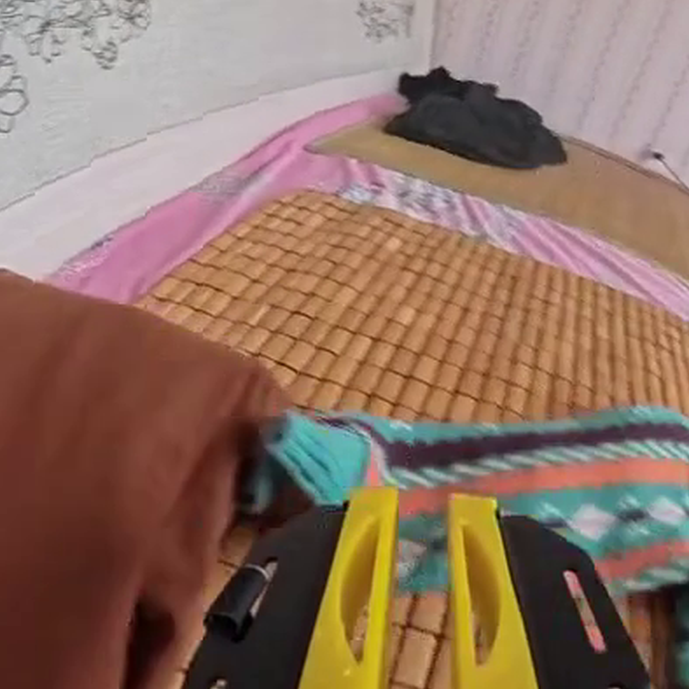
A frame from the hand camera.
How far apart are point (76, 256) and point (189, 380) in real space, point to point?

20.2 inches

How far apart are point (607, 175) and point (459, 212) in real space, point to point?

27.5 inches

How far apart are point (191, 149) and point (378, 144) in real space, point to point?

17.0 inches

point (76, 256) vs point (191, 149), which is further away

point (191, 149)

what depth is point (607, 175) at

48.3 inches

